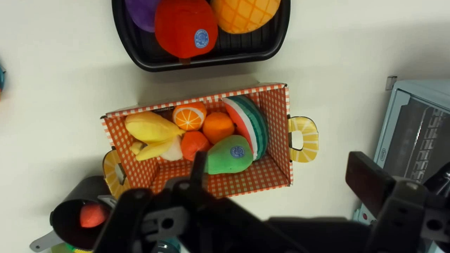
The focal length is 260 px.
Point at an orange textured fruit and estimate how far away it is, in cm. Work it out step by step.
Pixel: (190, 113)
Edge pixels: (172, 116), (205, 116)
Span in the image = 205 - 172 = 33 px
True span ~ 5.4 cm
Distance = focal length * true span / span in the image = 260 * 5.4 / 33 = 42.5 cm
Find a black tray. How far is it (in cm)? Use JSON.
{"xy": [252, 46], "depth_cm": 42.1}
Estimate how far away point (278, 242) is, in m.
0.074
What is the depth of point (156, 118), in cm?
39.9
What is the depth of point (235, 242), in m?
0.080
